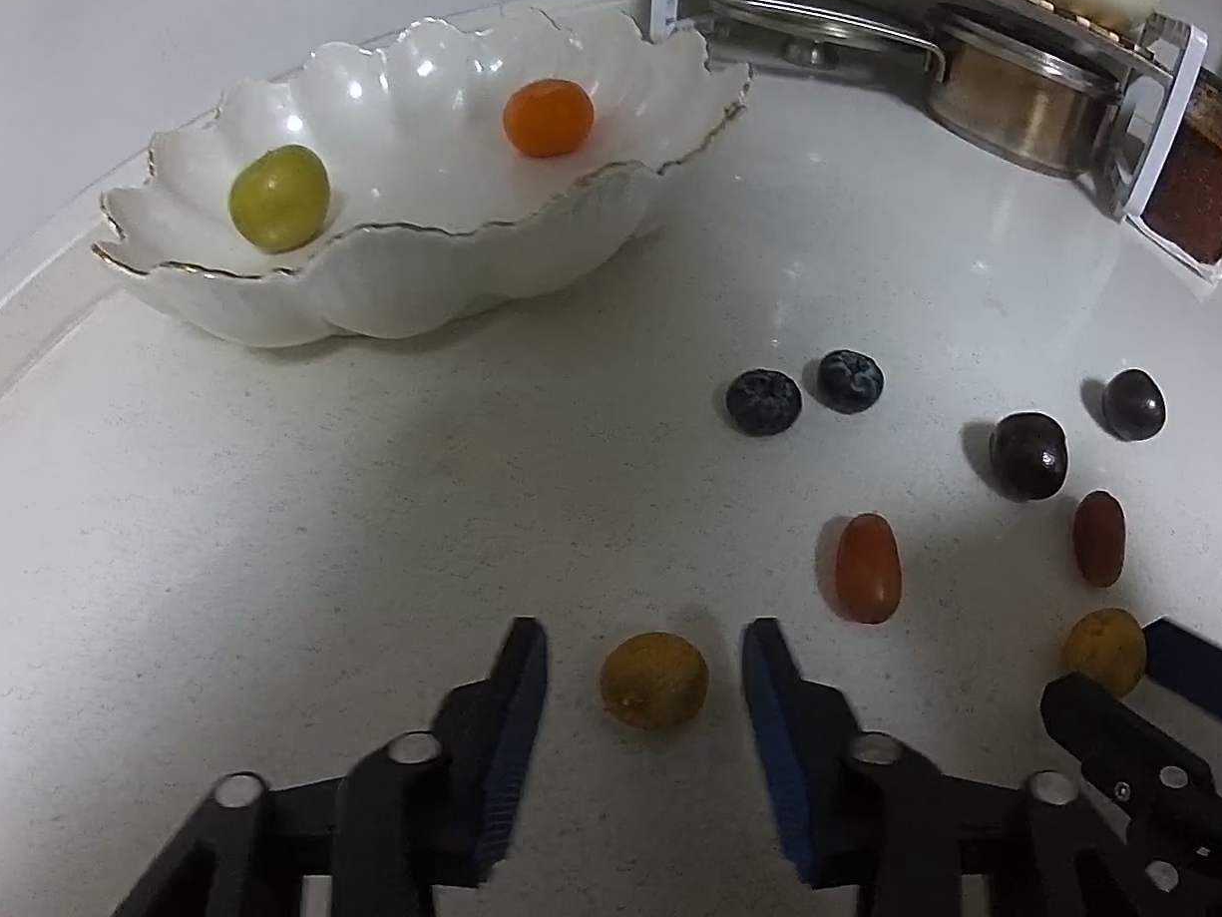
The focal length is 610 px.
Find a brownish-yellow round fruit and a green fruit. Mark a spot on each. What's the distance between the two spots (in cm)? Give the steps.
Brownish-yellow round fruit: at (653, 680), depth ~ 12.3 cm
Green fruit: at (278, 199), depth ~ 20.5 cm
Offset in the image plane ~ 22.2 cm
Depth offset = 20.5 - 12.3 = 8.2 cm
Distance = sqrt(offset in the image plane**2 + depth offset**2) = sqrt(22.2**2 + 8.2**2) = 23.7 cm
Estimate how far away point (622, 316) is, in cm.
21.6
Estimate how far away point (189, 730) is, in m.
0.122
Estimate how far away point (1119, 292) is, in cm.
25.7
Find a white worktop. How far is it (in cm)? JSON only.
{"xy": [251, 596], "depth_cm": 14.7}
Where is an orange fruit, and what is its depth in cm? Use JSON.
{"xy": [547, 115], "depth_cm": 25.6}
